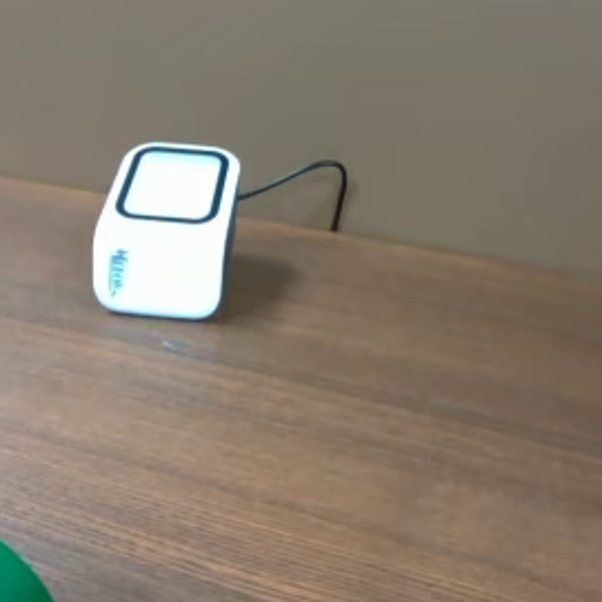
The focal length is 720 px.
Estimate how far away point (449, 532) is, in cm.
34.0
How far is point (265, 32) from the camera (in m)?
0.595
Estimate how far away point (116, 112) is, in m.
0.667
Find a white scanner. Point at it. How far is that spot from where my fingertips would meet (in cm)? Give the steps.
Where the fingertips would meet: at (280, 518), depth ~ 9.5 cm
White scanner: at (163, 243), depth ~ 47.9 cm
Ahead = object depth - fingertip depth = 47.9 - 9.5 = 38.4 cm
Right of the fingertips ~ -7.9 cm
Down from the fingertips ~ -4.2 cm
Total distance = sqrt(ahead**2 + right**2 + down**2) = sqrt(38.4**2 + (-7.9)**2 + (-4.2)**2) = 39.4 cm
